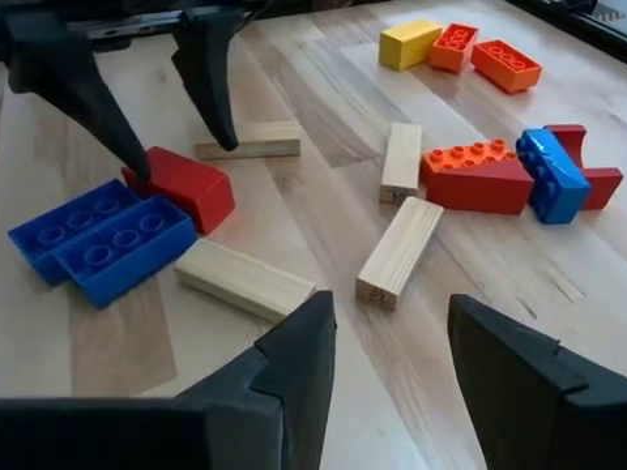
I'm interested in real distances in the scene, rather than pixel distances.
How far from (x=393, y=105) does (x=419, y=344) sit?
235mm

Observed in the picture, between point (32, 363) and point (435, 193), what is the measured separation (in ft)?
0.791

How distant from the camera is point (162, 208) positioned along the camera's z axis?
262 mm

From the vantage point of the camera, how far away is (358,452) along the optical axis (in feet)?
0.594

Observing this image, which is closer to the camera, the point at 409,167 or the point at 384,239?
the point at 384,239

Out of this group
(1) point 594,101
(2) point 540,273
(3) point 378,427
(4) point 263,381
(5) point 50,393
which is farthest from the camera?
(1) point 594,101

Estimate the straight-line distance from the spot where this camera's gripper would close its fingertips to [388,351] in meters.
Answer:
0.114

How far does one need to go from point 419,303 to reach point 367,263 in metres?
0.037

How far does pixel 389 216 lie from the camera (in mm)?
278

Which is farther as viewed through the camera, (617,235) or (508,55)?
(508,55)

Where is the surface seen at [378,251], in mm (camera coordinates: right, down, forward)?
(37, 9, 239)

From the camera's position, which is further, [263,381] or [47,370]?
[47,370]

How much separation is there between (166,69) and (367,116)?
0.208 m

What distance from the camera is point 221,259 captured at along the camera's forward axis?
240 millimetres

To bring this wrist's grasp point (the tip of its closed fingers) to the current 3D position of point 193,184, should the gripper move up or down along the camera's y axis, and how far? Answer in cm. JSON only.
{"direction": "up", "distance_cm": 4.9}

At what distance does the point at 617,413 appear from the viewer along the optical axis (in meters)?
0.043

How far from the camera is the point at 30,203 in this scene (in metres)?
0.301

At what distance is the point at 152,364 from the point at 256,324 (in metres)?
0.053

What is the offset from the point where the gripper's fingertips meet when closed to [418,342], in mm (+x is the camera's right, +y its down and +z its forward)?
(32, 37, 108)

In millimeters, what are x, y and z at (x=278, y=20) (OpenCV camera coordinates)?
(-39, -253, 507)

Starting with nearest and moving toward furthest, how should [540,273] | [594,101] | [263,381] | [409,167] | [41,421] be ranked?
[41,421], [263,381], [540,273], [409,167], [594,101]

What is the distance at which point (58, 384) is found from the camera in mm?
211

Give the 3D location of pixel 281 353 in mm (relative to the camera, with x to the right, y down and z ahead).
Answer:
(-5, 20, 73)

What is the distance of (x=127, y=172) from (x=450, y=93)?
0.282 meters

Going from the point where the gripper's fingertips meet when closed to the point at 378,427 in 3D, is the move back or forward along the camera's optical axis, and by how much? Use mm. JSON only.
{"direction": "forward", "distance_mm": 80}

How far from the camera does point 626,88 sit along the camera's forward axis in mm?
386

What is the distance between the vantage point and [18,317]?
239mm
